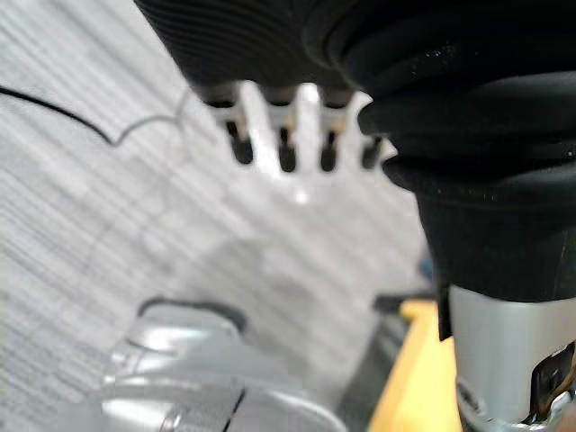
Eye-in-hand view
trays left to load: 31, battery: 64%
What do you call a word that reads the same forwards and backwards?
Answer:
It's called a palindrome.
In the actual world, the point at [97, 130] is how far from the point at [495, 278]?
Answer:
They're about 629 mm apart.
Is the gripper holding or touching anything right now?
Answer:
No, the fingers look empty and aren't touching anything.
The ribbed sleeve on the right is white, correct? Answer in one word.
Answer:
Black
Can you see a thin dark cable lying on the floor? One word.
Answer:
Yes
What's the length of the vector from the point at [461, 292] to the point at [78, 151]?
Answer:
I'd say 610 mm.
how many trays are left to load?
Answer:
There are 31 trays left to load.
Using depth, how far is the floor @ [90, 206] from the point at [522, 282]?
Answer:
Around 585 mm, point to point.
